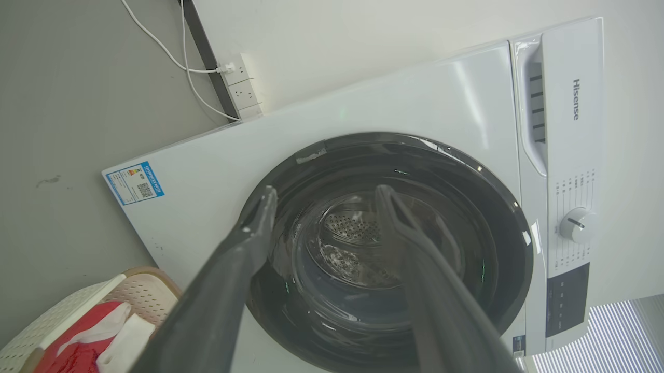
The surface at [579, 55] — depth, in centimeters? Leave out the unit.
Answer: 32.9
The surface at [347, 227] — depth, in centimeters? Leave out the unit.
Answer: 47.3
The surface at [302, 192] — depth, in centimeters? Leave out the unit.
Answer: 39.9
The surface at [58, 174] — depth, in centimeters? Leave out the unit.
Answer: 42.4
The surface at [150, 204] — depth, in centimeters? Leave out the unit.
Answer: 50.0
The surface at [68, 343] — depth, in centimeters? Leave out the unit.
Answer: 34.7
